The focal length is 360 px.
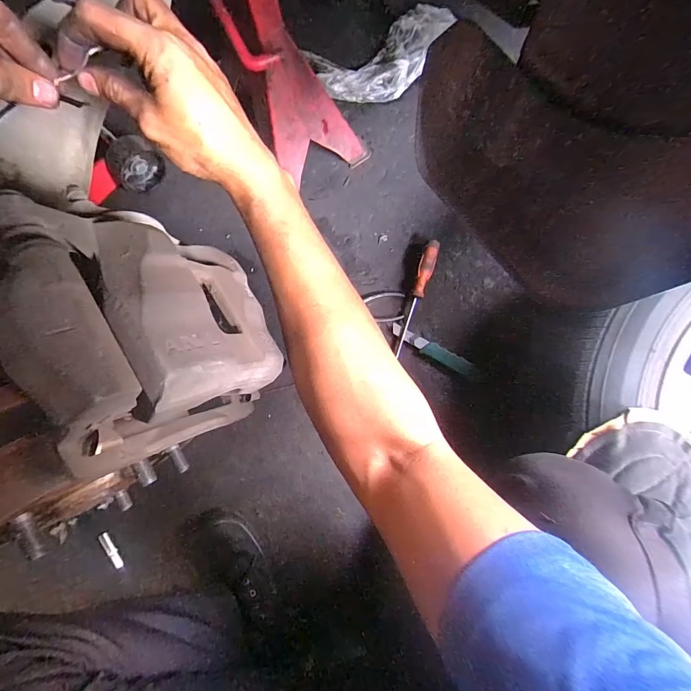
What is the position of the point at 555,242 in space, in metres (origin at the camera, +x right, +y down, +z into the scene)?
(0.301, -0.147, 0.515)

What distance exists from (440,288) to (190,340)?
539 mm

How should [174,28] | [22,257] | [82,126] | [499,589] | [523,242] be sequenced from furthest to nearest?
[523,242], [82,126], [174,28], [499,589], [22,257]

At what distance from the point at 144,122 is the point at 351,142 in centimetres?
47.6

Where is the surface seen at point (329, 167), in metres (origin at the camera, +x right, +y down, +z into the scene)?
(-0.031, -0.341, 0.683)

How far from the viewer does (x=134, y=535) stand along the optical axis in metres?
0.633

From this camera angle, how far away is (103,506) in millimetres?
638

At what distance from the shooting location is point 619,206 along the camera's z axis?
0.392m

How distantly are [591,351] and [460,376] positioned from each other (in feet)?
0.652

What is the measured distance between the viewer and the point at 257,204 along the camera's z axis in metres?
0.263

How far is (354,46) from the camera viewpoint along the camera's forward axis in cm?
70.0

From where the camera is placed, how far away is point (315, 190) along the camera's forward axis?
68.6cm

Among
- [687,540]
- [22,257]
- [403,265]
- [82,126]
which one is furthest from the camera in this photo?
[403,265]

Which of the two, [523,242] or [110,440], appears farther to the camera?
[523,242]

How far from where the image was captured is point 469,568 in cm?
20.0

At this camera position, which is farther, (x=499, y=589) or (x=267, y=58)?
(x=267, y=58)

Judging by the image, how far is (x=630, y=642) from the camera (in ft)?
0.572

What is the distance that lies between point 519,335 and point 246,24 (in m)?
0.579

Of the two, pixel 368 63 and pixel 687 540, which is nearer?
pixel 687 540

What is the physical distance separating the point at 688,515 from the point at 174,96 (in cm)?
64.7

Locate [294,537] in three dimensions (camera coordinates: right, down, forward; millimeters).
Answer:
(-88, 329, 620)

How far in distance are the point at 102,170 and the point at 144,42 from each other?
22.36 inches

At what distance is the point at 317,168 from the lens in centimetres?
68.6
